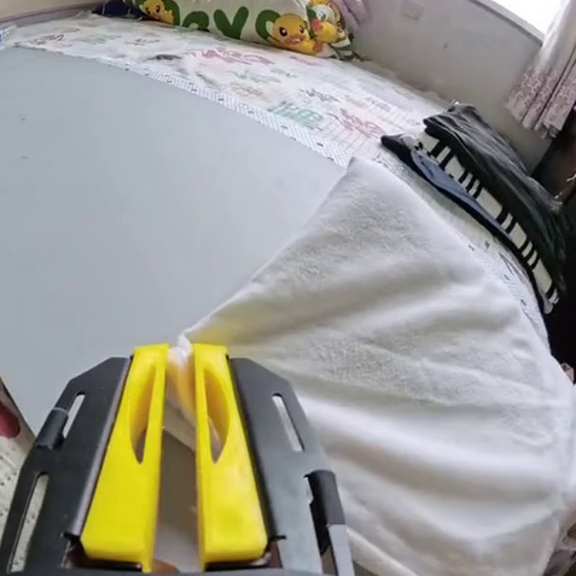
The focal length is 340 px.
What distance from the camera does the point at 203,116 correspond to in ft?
1.96

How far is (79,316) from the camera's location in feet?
0.83

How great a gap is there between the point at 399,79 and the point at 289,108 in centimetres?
153.4

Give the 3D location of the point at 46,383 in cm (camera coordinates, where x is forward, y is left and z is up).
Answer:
(20.5, 18.3, -7.1)

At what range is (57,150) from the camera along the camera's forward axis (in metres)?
0.42

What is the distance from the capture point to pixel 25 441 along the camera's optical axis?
0.591 feet

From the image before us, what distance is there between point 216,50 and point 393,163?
864 mm

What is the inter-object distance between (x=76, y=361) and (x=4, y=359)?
0.07m

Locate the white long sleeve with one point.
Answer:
(414, 378)

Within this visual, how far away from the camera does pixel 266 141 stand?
577 millimetres

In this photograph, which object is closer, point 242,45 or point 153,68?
point 153,68

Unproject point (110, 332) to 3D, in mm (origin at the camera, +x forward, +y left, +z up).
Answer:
(254, 147, -35)

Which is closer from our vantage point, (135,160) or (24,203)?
(24,203)

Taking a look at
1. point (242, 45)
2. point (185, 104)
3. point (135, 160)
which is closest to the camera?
point (135, 160)

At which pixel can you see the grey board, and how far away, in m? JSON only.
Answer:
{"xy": [76, 197], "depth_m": 0.354}

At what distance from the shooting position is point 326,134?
2.380 ft

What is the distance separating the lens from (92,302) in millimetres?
266

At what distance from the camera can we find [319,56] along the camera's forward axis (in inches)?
62.62

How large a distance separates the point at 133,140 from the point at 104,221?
0.705 feet
